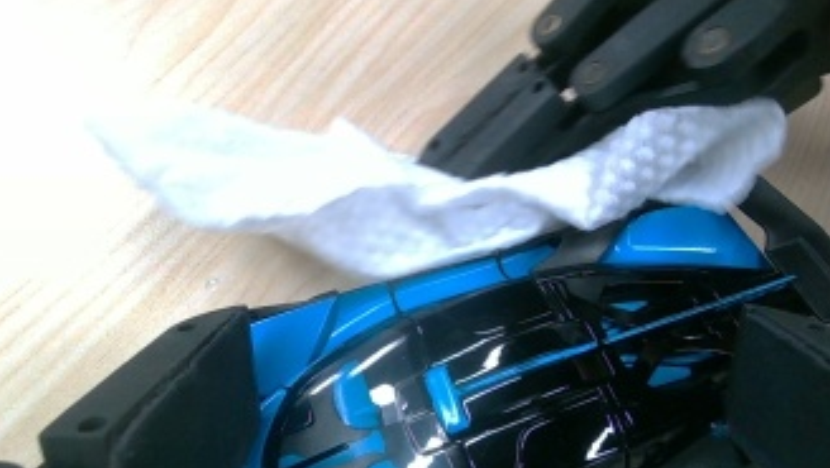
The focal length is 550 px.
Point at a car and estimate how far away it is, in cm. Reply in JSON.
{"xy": [494, 431], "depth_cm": 8.9}
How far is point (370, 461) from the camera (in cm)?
9.4
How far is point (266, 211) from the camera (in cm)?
11.3
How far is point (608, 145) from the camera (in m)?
0.113
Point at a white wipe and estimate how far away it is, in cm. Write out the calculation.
Location: (388, 216)
Opposite edges: (156, 195), (751, 185)
Apparent span = sqrt((751 - 156)**2 + (195 - 185)**2) = 595 px
Real span ~ 12.5 cm
Depth = focal length * real span / apparent span = 550 * 12.5 / 595 = 11.6 cm
